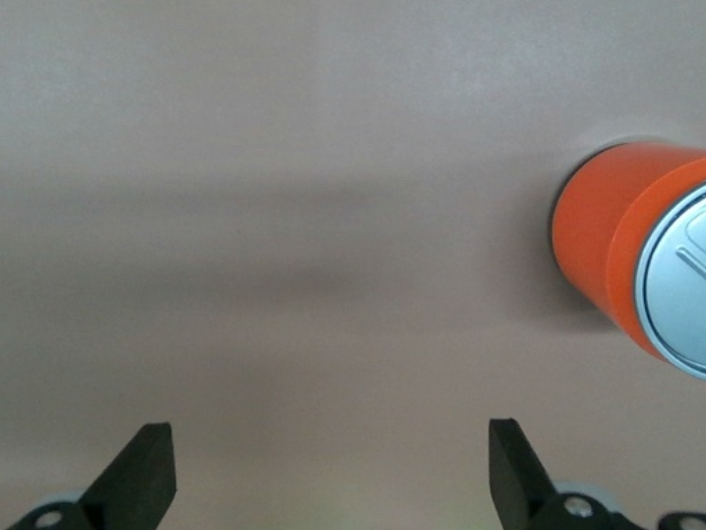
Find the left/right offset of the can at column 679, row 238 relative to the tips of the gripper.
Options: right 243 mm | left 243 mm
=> right 243 mm
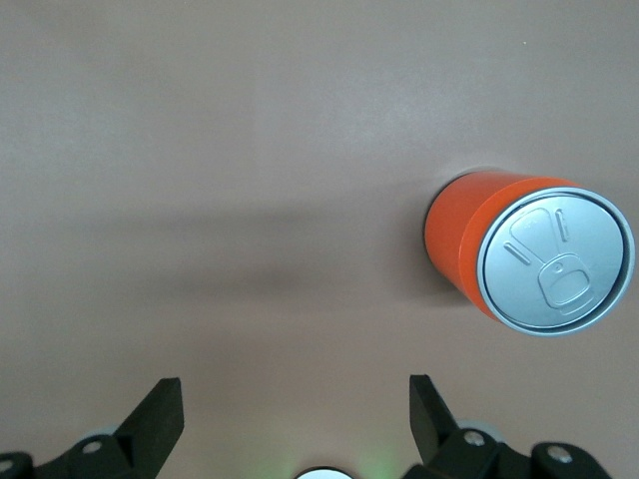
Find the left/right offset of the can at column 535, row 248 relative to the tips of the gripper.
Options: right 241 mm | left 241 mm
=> right 241 mm
